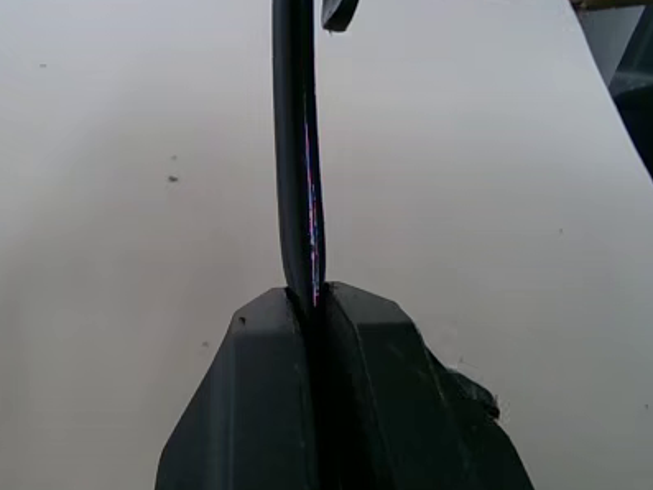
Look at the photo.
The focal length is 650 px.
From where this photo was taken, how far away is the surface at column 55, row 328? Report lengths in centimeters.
About 19.1cm.

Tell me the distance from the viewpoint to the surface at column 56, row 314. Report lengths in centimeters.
About 19.6cm.

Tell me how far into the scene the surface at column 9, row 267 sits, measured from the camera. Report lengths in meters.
About 0.209m.

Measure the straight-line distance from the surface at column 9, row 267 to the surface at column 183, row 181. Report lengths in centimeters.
About 7.9cm.

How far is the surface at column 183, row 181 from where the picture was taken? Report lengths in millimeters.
About 262mm.

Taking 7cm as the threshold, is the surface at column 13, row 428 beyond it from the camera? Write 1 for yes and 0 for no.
1

